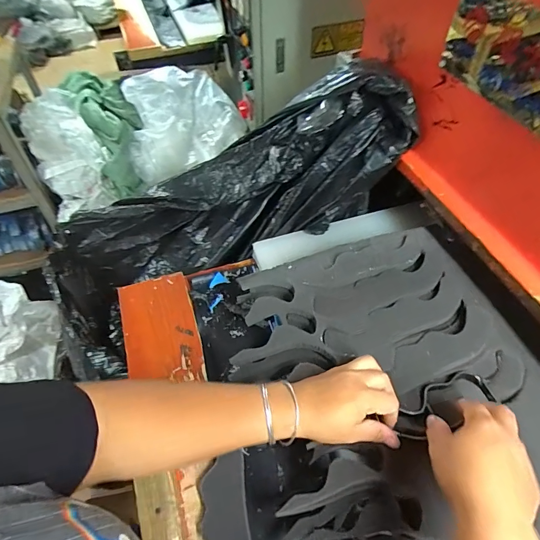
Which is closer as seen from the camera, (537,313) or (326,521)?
(326,521)

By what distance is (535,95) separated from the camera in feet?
1.359

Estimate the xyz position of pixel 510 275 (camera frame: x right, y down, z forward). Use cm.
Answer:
(30.5, 0.7, 48.7)

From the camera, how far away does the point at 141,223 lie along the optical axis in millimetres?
843

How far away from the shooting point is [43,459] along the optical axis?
0.310 metres

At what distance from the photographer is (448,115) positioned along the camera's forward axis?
53.8 centimetres

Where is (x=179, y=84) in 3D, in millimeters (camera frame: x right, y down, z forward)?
(-288, -593, 1225)

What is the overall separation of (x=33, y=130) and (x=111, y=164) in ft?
0.790

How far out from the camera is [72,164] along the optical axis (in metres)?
1.208

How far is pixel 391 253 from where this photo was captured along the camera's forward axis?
573 mm

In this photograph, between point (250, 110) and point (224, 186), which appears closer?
point (224, 186)

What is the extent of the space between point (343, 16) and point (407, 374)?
0.920 metres

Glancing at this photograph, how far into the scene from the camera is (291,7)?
92.8cm

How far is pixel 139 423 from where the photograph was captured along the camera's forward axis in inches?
14.36

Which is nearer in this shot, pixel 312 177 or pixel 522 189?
pixel 522 189

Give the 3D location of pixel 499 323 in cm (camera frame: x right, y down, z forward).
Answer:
(30.8, 7.2, 51.4)

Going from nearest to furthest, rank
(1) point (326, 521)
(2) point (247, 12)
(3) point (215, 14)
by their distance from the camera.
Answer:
(1) point (326, 521) < (2) point (247, 12) < (3) point (215, 14)

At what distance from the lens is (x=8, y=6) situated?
2.099 meters

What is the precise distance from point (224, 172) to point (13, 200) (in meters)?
0.891

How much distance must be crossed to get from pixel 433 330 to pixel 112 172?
1132 mm

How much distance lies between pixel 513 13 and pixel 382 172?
26.2 centimetres

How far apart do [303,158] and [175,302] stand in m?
0.333

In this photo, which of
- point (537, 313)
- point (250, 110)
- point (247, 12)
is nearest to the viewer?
point (537, 313)
